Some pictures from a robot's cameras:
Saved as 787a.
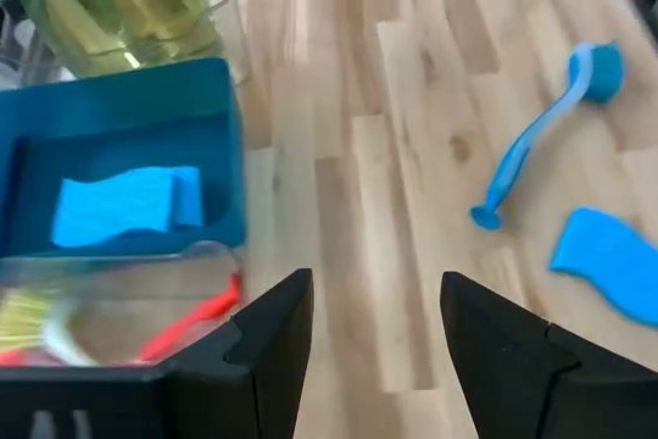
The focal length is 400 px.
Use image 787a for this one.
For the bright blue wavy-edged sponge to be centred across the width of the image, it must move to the left.
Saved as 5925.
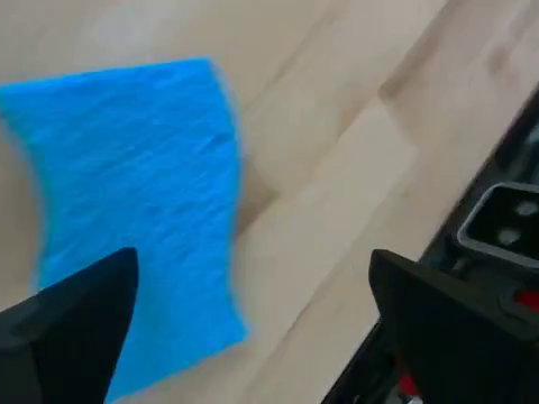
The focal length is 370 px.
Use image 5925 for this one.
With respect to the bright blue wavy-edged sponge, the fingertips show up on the right side of the frame.
